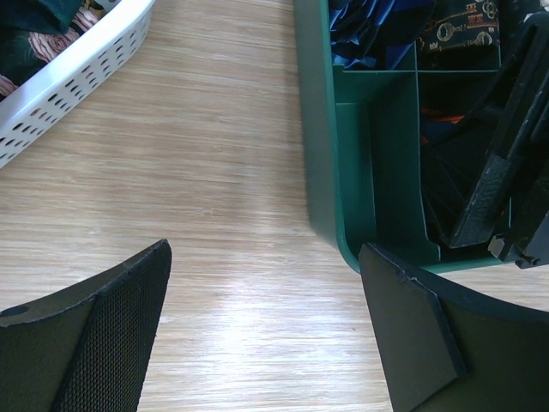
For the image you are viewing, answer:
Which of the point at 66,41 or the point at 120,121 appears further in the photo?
the point at 120,121

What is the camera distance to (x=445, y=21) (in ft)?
0.646

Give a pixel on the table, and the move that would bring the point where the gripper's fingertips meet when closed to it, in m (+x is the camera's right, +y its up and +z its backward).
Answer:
(214, 172), offset (-0.041, 0.044, -0.097)

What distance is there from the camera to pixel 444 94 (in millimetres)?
233

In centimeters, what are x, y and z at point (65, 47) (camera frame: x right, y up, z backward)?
(-10.0, 7.6, -15.9)

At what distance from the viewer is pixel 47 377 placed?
0.214ft

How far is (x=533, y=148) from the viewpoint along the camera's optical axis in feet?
0.436

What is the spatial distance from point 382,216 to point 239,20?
18.1cm

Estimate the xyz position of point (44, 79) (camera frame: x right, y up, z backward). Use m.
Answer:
(-0.101, 0.056, -0.145)

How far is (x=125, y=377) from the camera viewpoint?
3.94 inches

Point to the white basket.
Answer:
(76,76)

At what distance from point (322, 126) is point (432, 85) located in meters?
0.091

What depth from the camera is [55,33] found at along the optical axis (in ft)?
0.495

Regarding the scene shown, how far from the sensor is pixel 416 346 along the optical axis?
0.095 metres

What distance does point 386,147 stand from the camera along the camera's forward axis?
24.1 cm

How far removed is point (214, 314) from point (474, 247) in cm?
17.9

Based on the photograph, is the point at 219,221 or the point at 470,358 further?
the point at 219,221

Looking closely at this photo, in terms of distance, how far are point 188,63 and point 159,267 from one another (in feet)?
0.554
